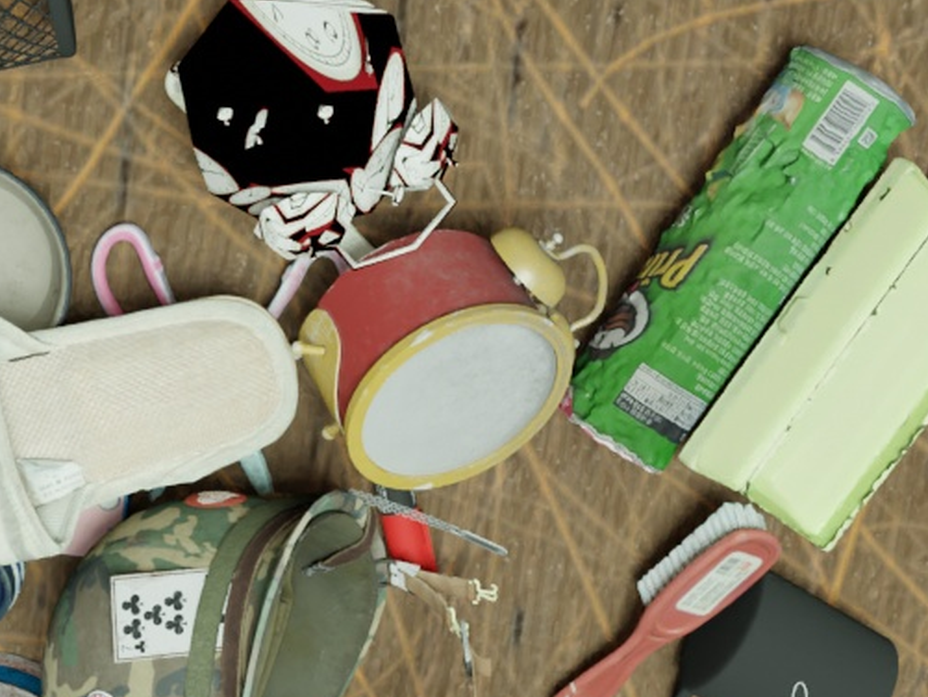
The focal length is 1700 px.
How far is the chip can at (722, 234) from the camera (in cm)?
86.3
